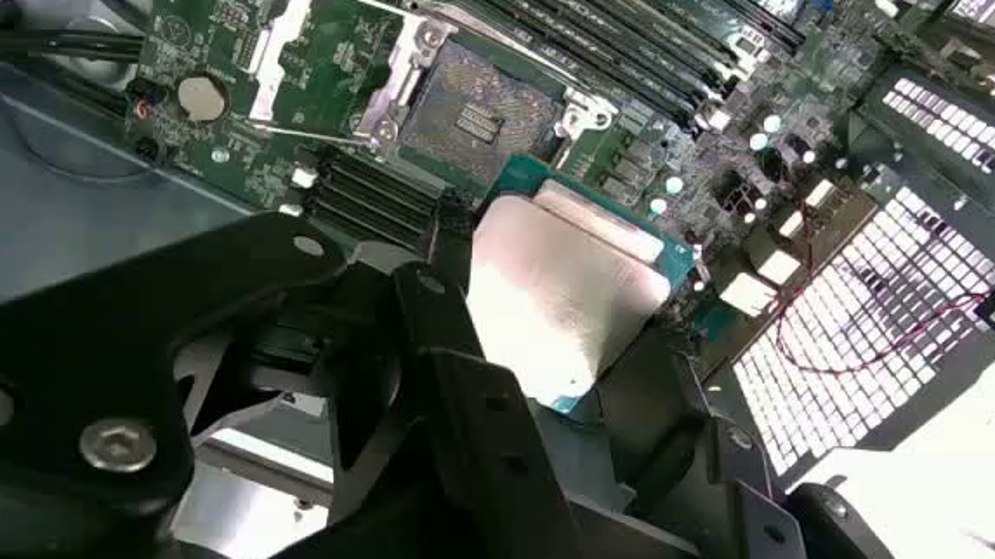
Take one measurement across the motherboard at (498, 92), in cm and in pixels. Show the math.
Real size ≈ 31.9 cm
Opposite edges: (129, 92), (862, 92)
Size in pixels = 862 - 129 = 733 px
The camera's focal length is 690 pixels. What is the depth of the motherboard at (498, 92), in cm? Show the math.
Distance = focal length × real size / size in pixels = 690 × 31.9 / 733 = 30.0 cm
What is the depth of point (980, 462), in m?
0.452
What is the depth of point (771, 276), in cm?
32.4
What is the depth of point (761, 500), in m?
0.097
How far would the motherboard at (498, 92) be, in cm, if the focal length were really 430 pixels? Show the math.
Distance = focal length × real size / size in pixels = 430 × 31.9 / 733 = 18.7 cm
